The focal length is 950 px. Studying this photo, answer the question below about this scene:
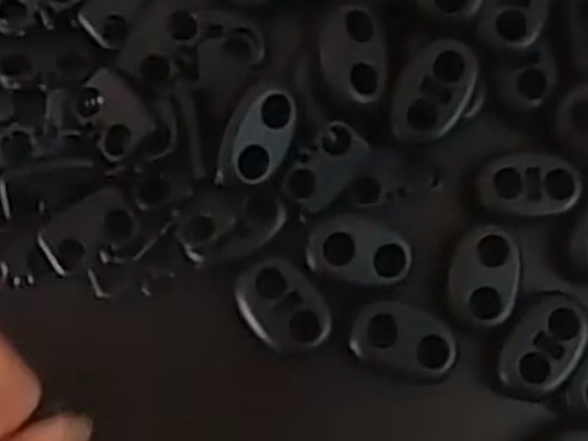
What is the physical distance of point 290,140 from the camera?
6.93 inches

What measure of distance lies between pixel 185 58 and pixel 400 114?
1.65 inches

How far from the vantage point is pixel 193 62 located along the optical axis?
17.9cm

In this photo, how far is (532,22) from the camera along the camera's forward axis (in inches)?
7.22

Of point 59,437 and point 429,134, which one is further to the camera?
point 429,134

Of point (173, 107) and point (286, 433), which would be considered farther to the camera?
point (286, 433)

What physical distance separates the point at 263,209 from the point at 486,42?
0.174 ft

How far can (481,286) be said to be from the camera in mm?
183

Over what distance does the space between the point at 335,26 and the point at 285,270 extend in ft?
0.153

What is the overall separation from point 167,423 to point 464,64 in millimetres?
142

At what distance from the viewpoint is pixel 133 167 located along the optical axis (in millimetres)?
173

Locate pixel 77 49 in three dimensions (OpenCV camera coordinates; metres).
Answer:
(-0.041, -0.032, 0.178)

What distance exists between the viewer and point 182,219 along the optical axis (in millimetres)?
175

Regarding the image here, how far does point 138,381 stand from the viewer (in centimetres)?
26.5

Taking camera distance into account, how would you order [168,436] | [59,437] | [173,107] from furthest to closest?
[168,436]
[173,107]
[59,437]

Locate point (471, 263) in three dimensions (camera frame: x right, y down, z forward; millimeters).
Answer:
(34, 8, 184)

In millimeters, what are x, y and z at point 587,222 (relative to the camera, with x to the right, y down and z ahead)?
(57, 1, 188)

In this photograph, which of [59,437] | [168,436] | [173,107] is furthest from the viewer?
[168,436]

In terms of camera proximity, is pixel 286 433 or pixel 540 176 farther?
pixel 286 433

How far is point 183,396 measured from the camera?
0.887ft

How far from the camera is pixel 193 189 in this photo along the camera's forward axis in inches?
6.92

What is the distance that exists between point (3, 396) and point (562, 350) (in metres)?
0.108

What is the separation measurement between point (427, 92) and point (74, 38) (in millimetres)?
67
